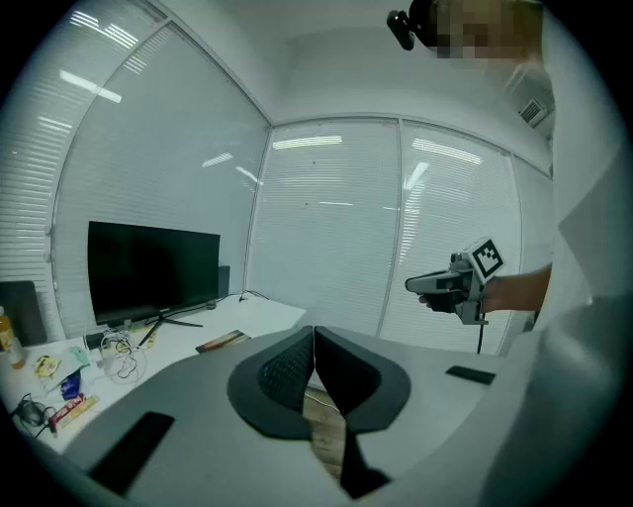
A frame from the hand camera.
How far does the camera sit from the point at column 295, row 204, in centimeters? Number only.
113

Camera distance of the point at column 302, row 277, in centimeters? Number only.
110

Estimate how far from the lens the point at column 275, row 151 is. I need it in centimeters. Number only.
119

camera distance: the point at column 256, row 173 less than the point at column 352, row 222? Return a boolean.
False

